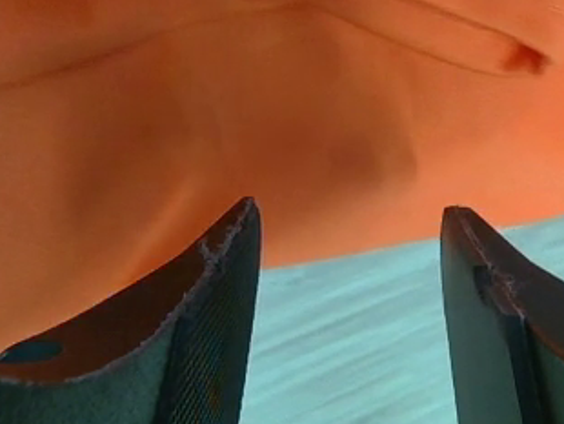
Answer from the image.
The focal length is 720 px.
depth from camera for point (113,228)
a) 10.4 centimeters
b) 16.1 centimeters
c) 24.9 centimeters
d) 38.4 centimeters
b
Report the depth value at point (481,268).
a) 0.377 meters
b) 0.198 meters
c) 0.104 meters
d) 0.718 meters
c
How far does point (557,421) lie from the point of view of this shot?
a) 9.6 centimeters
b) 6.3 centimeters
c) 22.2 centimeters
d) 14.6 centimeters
b
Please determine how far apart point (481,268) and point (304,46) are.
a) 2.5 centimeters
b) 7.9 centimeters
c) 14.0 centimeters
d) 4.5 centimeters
b
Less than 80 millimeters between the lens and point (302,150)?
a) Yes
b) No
b
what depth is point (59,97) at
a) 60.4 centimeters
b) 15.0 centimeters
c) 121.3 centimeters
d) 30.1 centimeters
b
